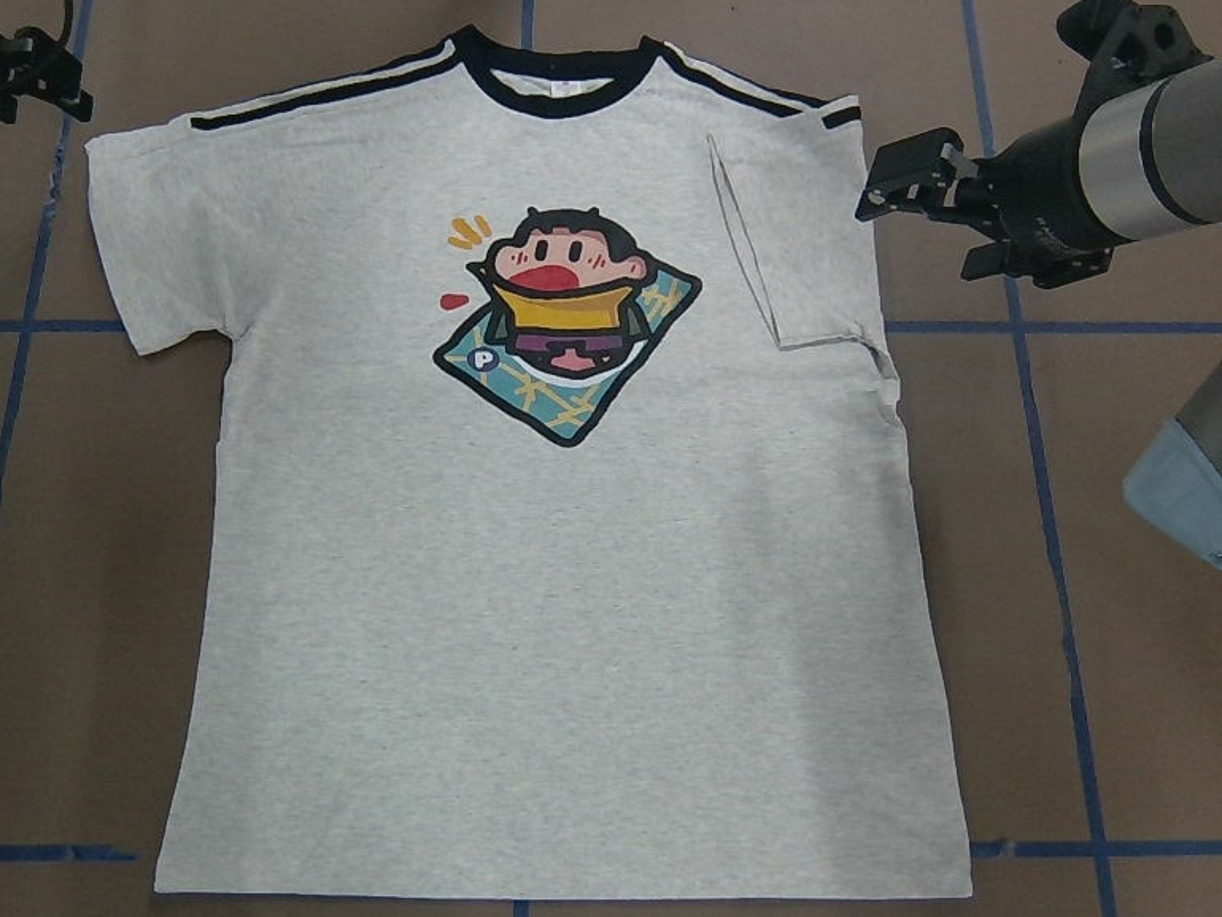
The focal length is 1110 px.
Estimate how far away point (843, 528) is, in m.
0.841
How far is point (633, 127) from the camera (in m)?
0.971
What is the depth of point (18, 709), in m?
0.789
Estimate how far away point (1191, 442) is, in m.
0.543
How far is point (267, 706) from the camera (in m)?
0.789
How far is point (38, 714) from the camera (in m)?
0.789
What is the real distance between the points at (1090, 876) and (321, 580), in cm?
57.6
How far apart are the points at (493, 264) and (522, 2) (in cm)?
27.9
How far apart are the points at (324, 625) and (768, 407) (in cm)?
37.8
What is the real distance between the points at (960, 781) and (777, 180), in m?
0.500
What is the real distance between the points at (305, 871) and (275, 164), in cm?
56.9
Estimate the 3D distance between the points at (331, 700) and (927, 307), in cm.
56.2
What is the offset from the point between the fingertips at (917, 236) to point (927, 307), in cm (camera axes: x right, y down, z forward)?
6.1, 2.6, 16.1
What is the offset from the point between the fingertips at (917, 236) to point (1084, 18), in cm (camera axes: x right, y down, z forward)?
4.2, -8.8, -14.6
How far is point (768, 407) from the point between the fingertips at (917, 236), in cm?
18.4
